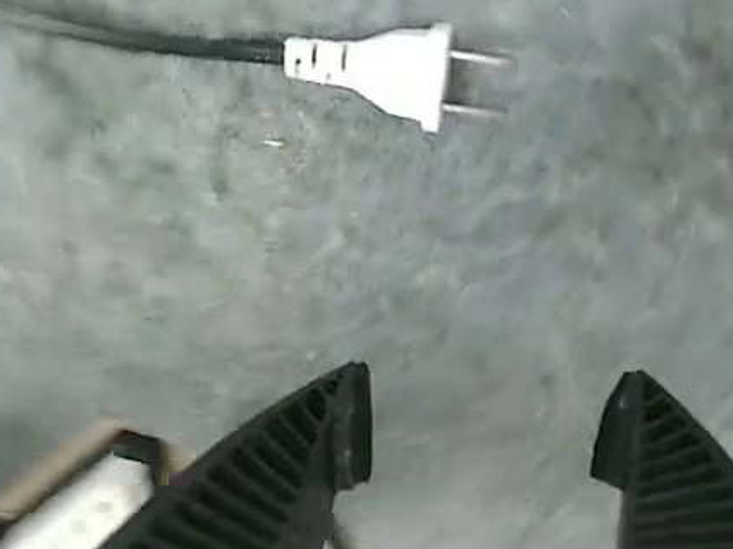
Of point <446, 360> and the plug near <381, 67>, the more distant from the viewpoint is point <446, 360>.
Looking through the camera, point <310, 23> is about 19 centimetres away.
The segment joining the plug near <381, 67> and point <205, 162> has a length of 5 centimetres.
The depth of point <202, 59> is 19 centimetres.
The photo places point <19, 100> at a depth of 20 centimetres.
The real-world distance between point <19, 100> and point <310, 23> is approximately 8 centimetres.
